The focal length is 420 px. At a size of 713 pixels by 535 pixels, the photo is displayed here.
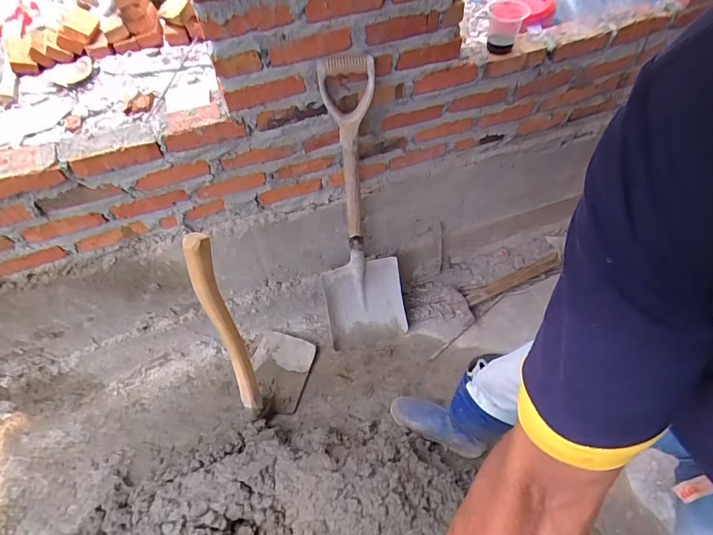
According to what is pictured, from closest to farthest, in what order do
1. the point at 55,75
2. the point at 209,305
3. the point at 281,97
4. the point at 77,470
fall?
the point at 209,305 → the point at 281,97 → the point at 77,470 → the point at 55,75

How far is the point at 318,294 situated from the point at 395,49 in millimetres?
748

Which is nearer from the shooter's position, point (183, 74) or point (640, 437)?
point (640, 437)

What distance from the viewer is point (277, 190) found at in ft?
3.43

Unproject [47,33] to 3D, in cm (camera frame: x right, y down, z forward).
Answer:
(-133.4, -101.2, 180.9)

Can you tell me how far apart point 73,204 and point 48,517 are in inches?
33.55

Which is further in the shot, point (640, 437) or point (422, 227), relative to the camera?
point (422, 227)

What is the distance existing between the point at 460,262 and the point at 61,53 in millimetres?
1877

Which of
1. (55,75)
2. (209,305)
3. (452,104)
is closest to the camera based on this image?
(209,305)

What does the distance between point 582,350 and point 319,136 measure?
82.3 centimetres

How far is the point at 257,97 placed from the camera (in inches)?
33.73

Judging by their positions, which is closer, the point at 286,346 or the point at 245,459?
the point at 245,459

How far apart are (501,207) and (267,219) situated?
76.3cm

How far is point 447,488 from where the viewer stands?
1.00 metres

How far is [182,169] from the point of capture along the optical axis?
2.989ft

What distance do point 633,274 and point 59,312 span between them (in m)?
1.26

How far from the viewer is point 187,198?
98.4cm

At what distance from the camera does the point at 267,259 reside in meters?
1.18

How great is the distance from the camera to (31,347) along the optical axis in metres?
1.12

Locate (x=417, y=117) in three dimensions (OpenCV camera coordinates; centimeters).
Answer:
(14.5, -36.1, 100.5)

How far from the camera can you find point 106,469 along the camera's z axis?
1.17m

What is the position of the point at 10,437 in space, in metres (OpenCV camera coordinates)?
(-1.041, 0.510, 1.259)

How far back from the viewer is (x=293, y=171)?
3.314 ft
